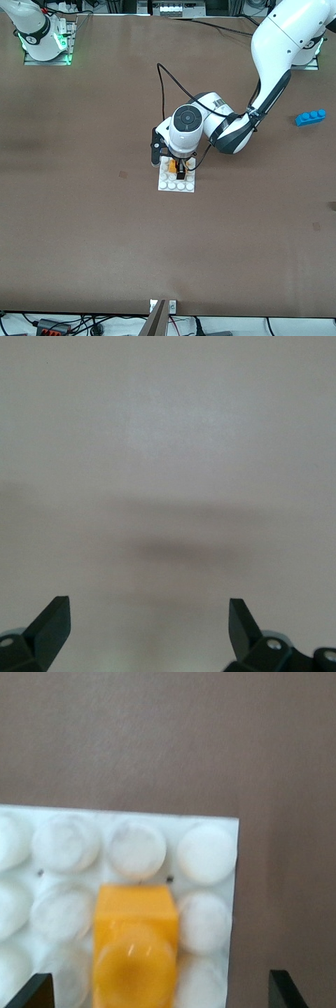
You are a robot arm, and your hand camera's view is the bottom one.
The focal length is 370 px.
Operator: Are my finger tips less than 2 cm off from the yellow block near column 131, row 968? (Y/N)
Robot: N.
